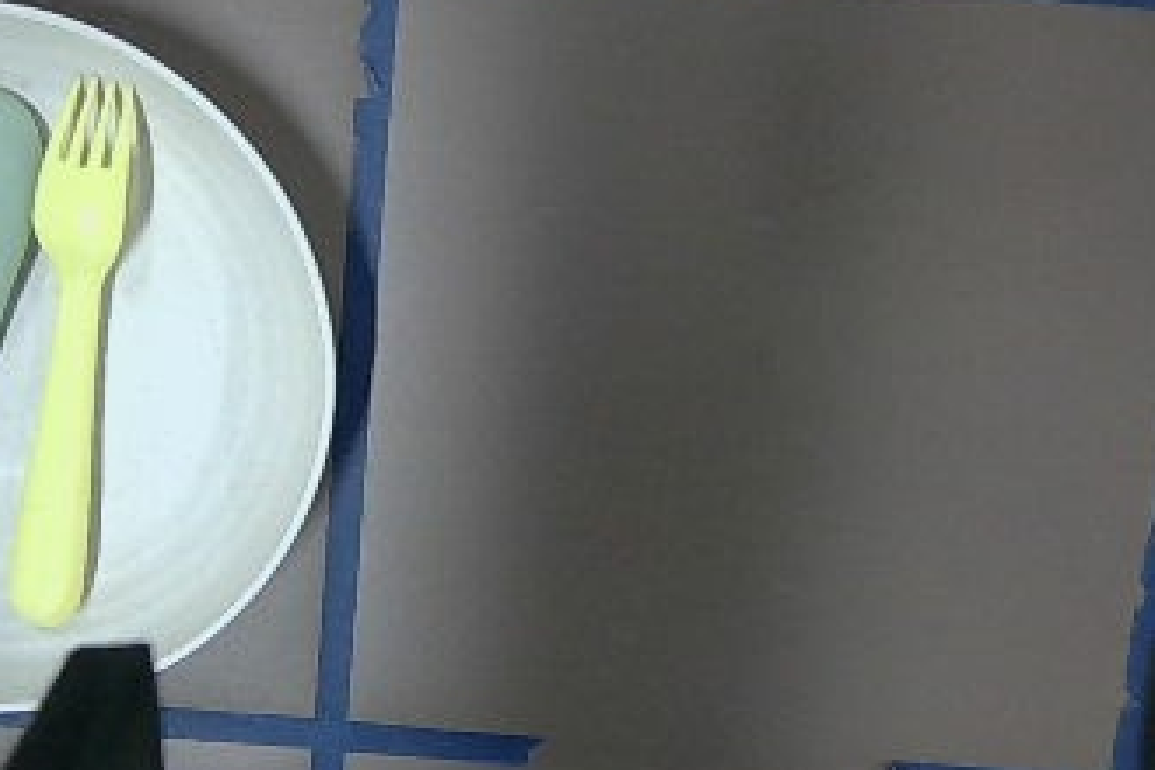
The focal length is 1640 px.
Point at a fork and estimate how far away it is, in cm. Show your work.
Position in the image: (85, 183)
Edge pixels: (36, 620), (97, 78)
Span in the image = √((97 − 36)² + (620 − 78)²) = 545 px
Actual span ≈ 15.6 cm
Distance = focal length × actual span / span in the image = 1640 × 15.6 / 545 = 46.9 cm
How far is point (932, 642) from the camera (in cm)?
48.7
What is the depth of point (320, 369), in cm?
45.7
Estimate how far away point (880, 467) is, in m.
0.476
